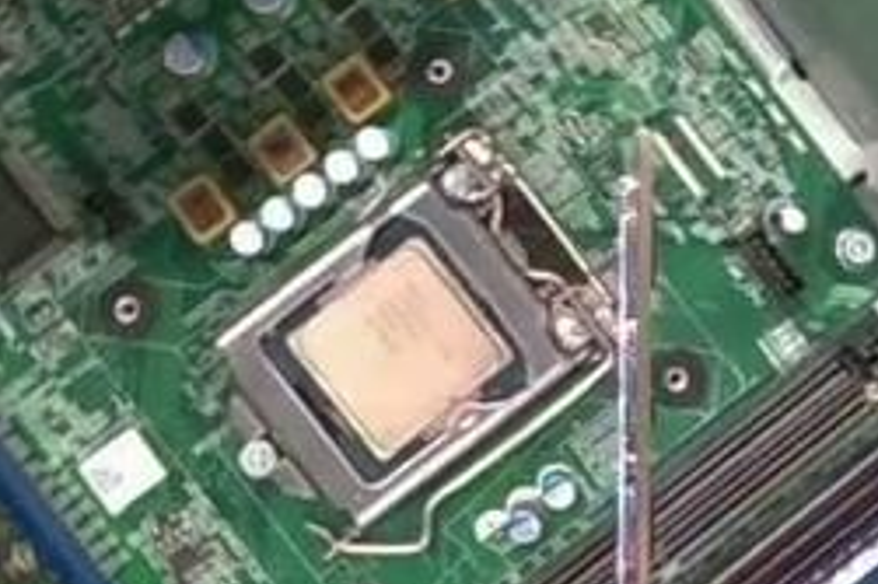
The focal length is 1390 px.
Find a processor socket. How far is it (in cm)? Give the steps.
Location: (452, 323)
Edge pixels: (284, 459), (559, 231)
Size in the image = √((559 - 284)² + (459 - 231)²) = 357 px
Actual size ≈ 6.8 cm
Depth = focal length × actual size / size in the image = 1390 × 6.8 / 357 = 26.5 cm
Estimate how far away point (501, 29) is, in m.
0.270
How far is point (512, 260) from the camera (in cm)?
26.4
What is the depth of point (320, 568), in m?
0.267
